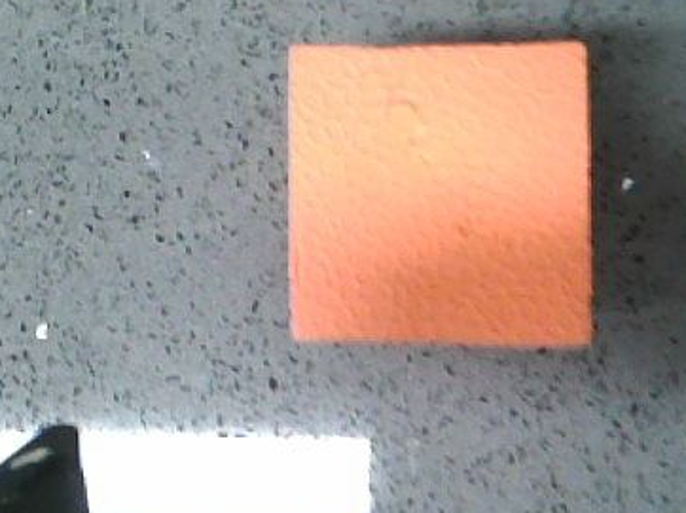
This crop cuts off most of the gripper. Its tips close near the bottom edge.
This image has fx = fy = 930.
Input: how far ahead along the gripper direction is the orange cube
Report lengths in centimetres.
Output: Looks like 8.0 centimeters.
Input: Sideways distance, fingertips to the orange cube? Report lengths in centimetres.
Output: 0.5 centimeters right.
